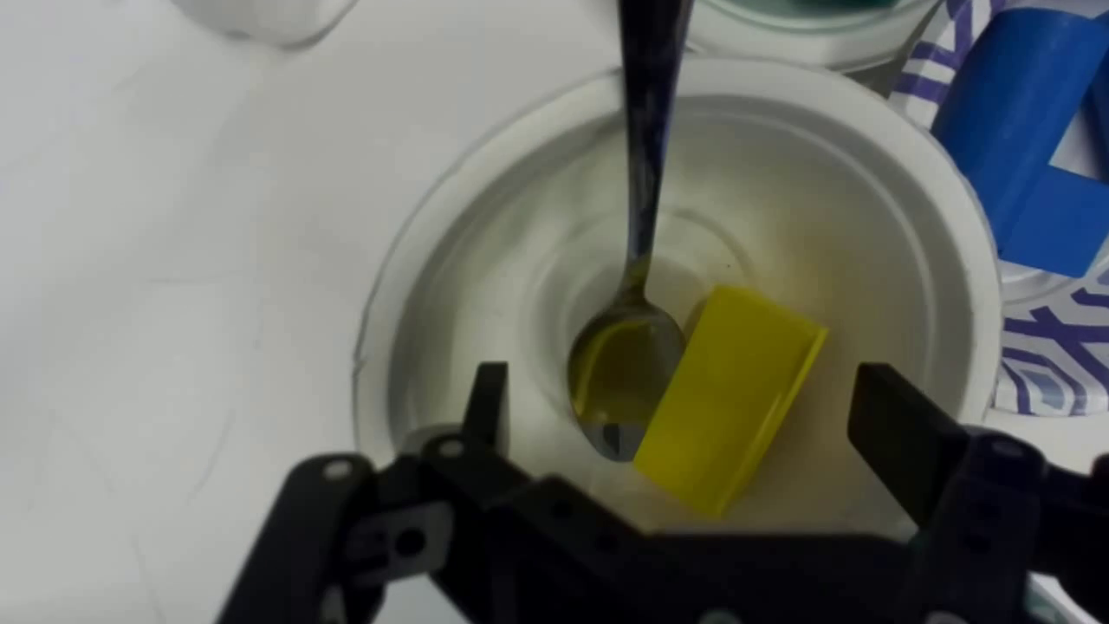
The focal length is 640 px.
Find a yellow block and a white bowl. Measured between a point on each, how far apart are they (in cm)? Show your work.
Yellow block: at (752, 349), depth: about 16.8 cm
White bowl: at (821, 211), depth: about 16.1 cm
Gap in the image plane: about 3.9 cm
Depth gap = 16.8 - 16.1 = 0.7 cm
Straight-line distance = sqrt(gap in the image plane^2 + depth gap^2) = sqrt(3.9^2 + 0.7^2) = 4.0 cm
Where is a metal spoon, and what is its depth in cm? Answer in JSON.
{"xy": [629, 345], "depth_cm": 17.7}
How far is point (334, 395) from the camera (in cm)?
19.4
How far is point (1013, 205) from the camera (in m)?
0.187
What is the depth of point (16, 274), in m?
0.170
